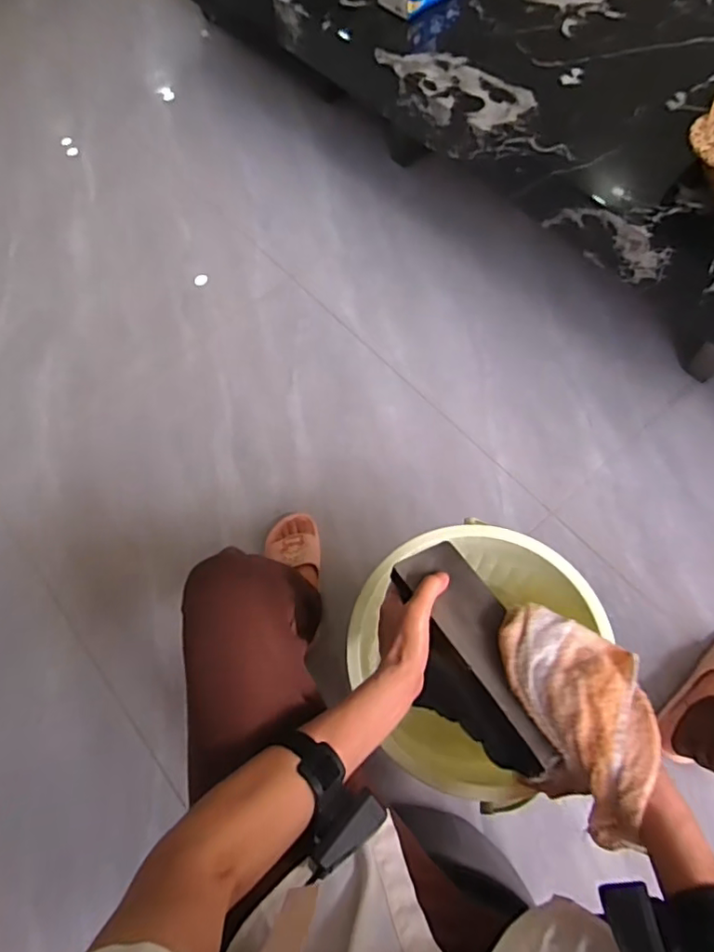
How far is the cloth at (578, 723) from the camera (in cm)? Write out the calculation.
Opposite edges: (550, 609), (608, 850)
Actual size ≈ 22.2 cm
Apparent size = √((608 − 550)² + (850 − 609)²) = 248 px
Focal length ≈ 570 px
Depth = focal length × actual size / apparent size = 570 × 22.2 / 248 = 51.0 cm
